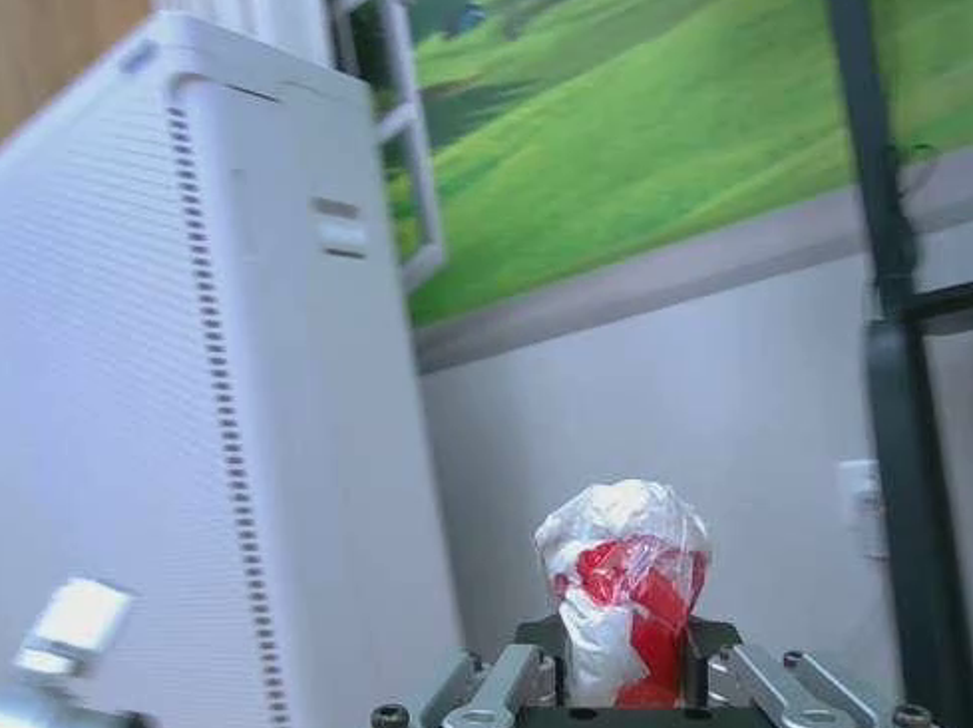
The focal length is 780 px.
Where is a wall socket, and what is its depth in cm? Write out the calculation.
Pixel: (852, 480)
Edge pixels: (857, 459), (868, 558)
Size in the image = √((868 − 857)² + (558 − 459)²) = 100 px
True size ≈ 12.5 cm
Depth = focal length × true size ÷ size in the image = 780 × 12.5 ÷ 100 = 97.5 cm
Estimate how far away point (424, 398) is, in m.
1.40
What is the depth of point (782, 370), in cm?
103.1
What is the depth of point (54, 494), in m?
1.11
